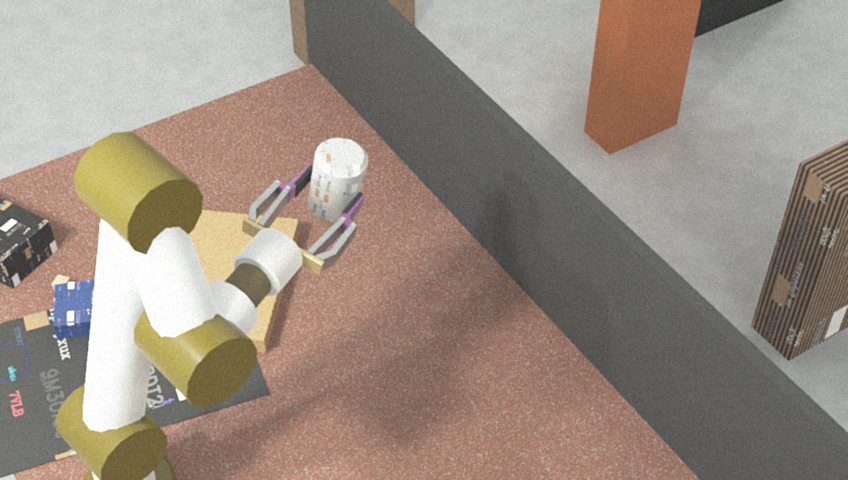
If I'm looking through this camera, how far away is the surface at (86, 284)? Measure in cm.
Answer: 181 cm.
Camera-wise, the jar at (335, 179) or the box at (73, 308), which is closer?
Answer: The jar.
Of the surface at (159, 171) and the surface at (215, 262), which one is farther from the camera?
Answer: The surface at (215, 262).
